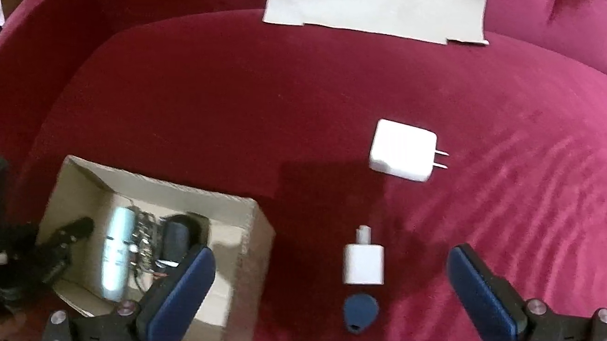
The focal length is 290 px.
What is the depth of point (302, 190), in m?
0.24
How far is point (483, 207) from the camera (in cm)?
23.5
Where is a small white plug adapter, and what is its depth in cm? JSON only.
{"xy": [403, 151], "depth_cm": 23.3}
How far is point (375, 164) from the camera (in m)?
0.24
